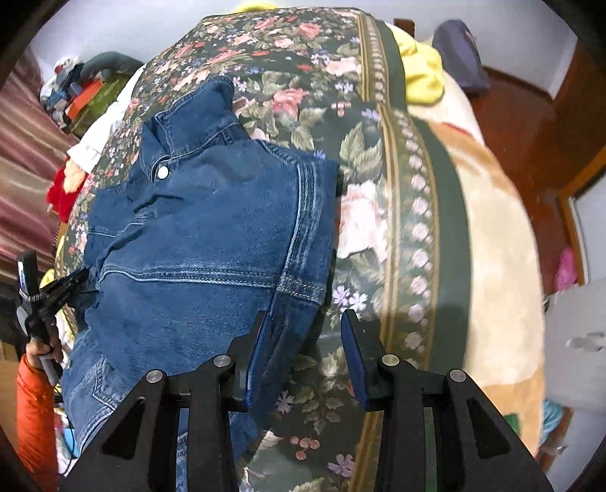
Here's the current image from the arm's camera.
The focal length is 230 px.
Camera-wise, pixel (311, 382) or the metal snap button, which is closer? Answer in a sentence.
Of pixel (311, 382) and the metal snap button, the shallower in depth is pixel (311, 382).

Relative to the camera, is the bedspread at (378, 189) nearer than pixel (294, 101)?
yes

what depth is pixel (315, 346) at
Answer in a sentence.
Pixel (315, 346) appears at a camera distance of 15.2 centimeters.

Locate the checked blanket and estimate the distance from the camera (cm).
I don't see a checked blanket.

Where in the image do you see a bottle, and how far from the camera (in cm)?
I can't find the bottle in this picture.

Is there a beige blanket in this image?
yes

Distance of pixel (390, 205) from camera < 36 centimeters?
yes

